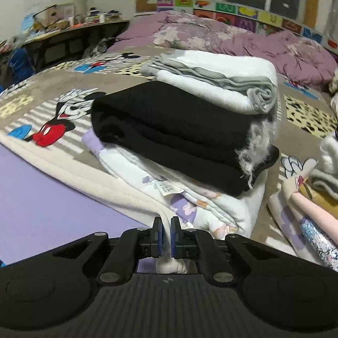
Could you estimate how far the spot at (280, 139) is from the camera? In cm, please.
35.7 cm
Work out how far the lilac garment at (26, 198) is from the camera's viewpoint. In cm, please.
20.9 cm
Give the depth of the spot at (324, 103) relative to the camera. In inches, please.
25.4 in
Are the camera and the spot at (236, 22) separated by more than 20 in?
yes
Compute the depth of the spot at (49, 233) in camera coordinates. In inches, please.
7.1 in
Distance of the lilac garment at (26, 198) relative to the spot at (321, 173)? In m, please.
0.340 m
